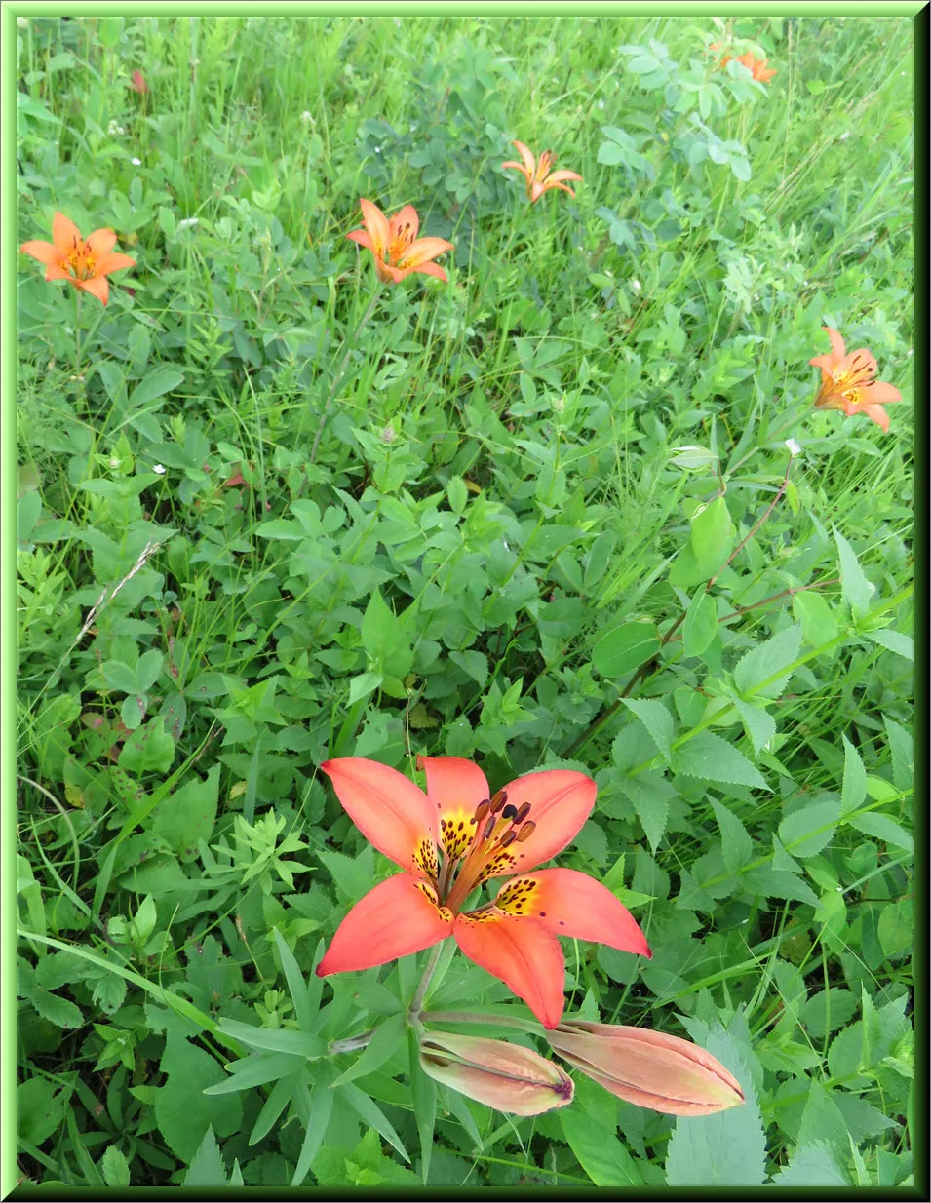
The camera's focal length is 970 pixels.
Q1. What's the camera's distance to the large orange lily bloom at pixel column 463, row 863?
A1. 25.3 cm

Q2. What's the depth of point column 718, row 931 in this frame?
A2. 35.7 cm

Q3. How far away from the viewer does the orange flower bud in grass at pixel column 647, row 1068 sit?
A3. 23.0 cm

